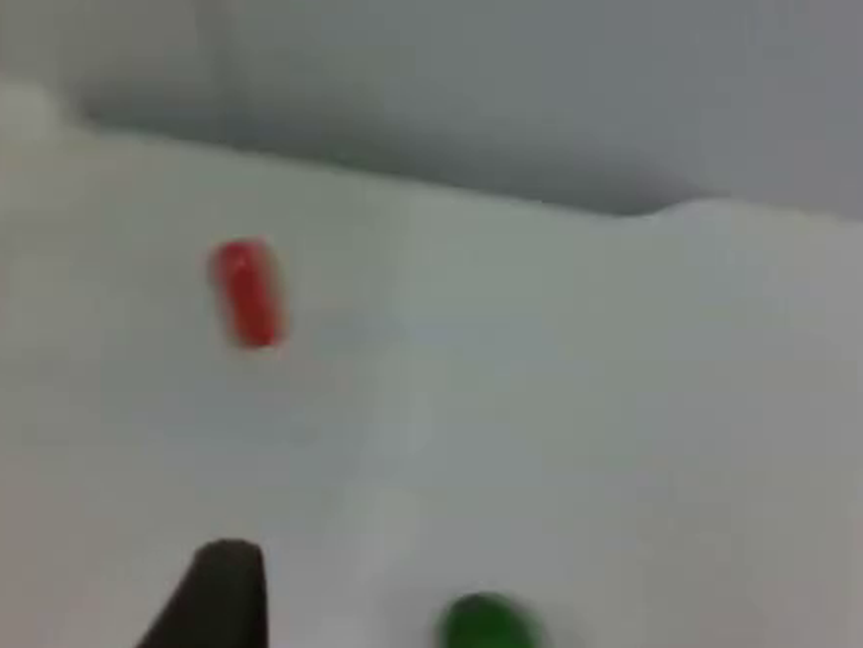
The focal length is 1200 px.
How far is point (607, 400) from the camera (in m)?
0.591
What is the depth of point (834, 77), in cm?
58.8
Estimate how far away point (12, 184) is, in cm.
72.5
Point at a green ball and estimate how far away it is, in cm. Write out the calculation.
Position in the image: (489, 639)
Edges: (440, 646), (542, 646)
Apparent size = 542 - 440 = 102 px
Actual size ~ 4.1 cm
Distance = focal length * actual size / apparent size = 1200 * 4.1 / 102 = 48.2 cm
